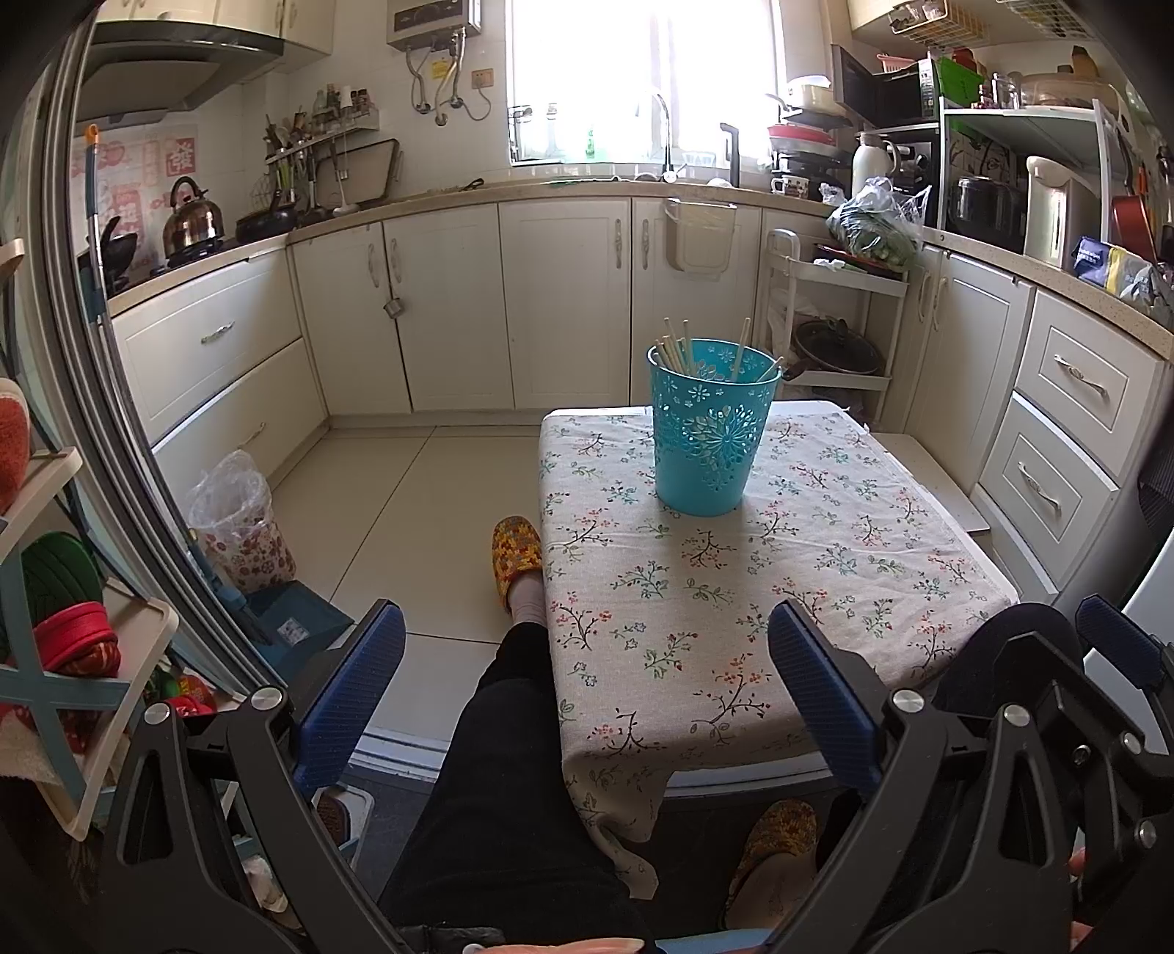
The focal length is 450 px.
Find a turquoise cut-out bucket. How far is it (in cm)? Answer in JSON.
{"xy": [706, 425], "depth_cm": 40.8}
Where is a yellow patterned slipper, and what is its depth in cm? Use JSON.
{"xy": [515, 538], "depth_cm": 92.8}
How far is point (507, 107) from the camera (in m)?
1.299
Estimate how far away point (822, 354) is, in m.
1.099
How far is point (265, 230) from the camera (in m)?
1.109
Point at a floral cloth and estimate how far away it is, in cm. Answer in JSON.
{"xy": [662, 601], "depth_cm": 38.0}
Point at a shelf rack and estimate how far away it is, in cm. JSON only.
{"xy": [780, 256], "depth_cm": 96.5}
